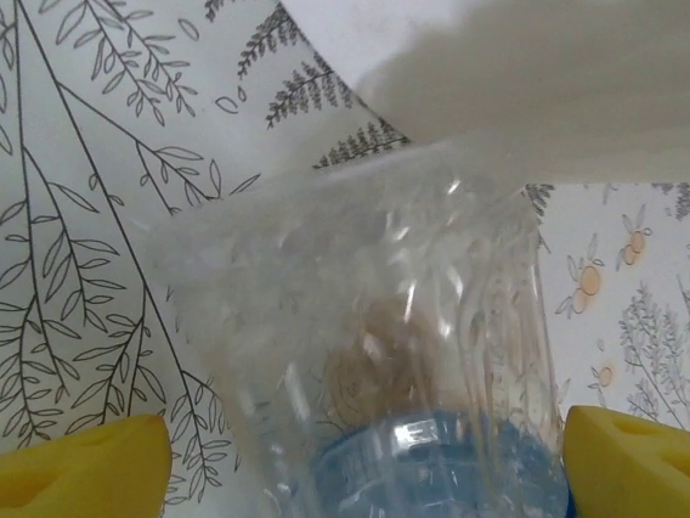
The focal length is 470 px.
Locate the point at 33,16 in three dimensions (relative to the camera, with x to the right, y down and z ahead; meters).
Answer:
(-0.057, -0.045, 0.087)

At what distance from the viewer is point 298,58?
0.375 ft

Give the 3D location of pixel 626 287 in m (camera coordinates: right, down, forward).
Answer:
(0.119, 0.012, 0.196)

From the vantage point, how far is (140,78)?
9.7cm

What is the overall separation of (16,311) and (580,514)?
4.42 inches

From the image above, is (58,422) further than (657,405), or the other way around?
(657,405)

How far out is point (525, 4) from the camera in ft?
0.23

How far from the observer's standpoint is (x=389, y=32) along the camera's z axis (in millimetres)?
93

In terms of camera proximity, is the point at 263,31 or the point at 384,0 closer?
the point at 384,0

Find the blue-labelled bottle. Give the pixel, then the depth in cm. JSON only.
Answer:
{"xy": [399, 382], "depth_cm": 12.2}

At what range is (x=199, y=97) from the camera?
10.3cm

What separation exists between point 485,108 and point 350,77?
36mm

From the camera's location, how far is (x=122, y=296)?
98 millimetres

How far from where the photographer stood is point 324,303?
0.11 m

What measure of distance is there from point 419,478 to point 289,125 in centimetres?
8.5

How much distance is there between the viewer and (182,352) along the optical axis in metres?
0.10

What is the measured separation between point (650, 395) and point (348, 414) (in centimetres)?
17.1

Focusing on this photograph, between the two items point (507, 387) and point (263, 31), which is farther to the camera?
point (507, 387)
